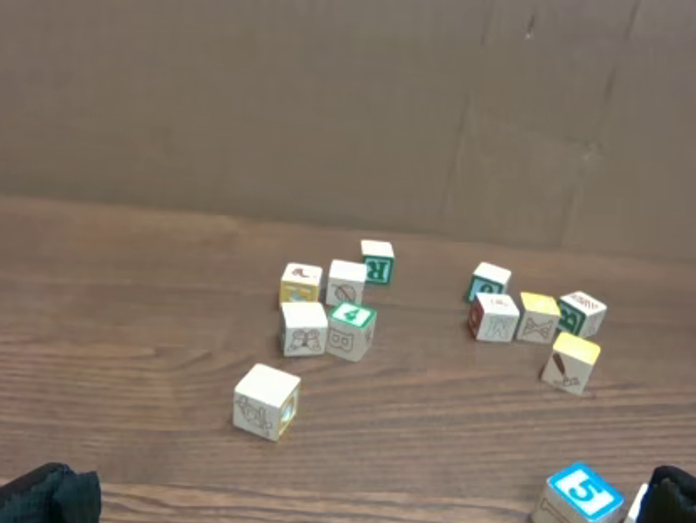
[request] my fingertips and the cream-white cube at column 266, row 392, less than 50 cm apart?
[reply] yep
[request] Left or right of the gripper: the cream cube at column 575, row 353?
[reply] right
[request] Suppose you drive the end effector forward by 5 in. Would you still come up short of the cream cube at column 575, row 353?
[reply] yep
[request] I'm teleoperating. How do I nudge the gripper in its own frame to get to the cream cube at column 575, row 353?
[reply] right by 16.7 cm, down by 13.6 cm, forward by 27.2 cm
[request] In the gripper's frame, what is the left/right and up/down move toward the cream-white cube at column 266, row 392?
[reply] left by 4.7 cm, down by 11.5 cm
